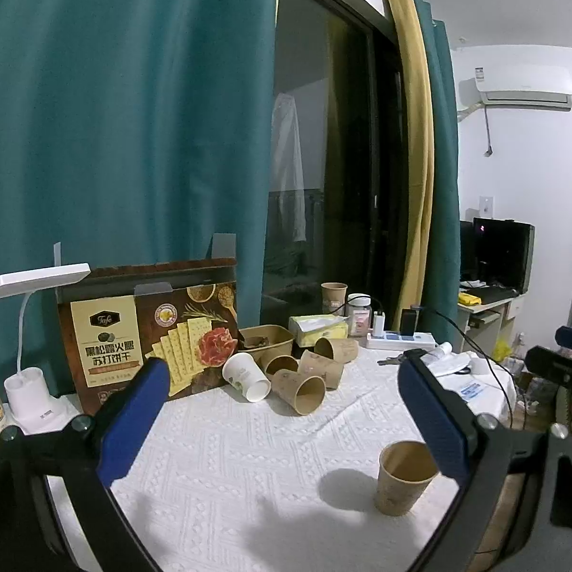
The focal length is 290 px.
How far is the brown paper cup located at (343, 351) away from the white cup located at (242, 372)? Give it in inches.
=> 9.4
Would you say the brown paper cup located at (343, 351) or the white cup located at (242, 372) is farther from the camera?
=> brown paper cup
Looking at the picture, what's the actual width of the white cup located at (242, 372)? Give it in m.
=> 0.059
